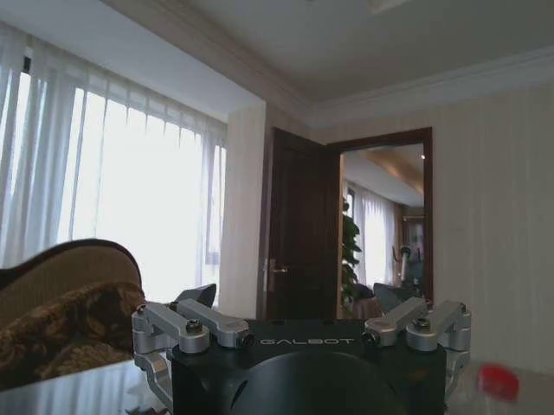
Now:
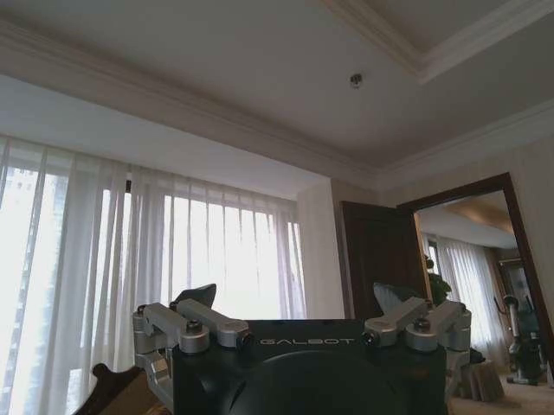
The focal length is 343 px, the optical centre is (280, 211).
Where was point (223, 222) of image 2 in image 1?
[144, 134]
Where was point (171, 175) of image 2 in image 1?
[86, 64]
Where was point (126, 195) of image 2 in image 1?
[23, 76]
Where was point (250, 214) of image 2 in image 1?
[176, 130]
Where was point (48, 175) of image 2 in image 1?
out of view
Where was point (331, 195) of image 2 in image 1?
[263, 122]
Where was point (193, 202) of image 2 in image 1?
[110, 103]
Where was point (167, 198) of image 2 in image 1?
[78, 91]
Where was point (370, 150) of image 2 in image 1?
[310, 82]
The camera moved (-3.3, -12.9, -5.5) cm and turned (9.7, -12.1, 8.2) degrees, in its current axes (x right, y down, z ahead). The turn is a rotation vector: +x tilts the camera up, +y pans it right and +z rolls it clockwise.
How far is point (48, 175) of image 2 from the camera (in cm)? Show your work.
In image 1: out of view, so can't triangulate
Depth ≈ 225.1 cm
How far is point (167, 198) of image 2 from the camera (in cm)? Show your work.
In image 1: (78, 91)
Lens distortion: small
Without the rotation = (78, 91) rotated by (-9.7, 12.1, -8.2) degrees = (162, 182)
Parallax in y = 182 - 198 = -16 px
Pixels from centre = 182 - 211 = -29 px
Depth = (focal length × move down - pixels from centre × move ahead) / parallax = (343 × (-12.9) - (-29) × (-5.5)) / (-16) = (-4424.7 - 159.5) / (-16) = -4584.2 / (-16) = 286.5 cm
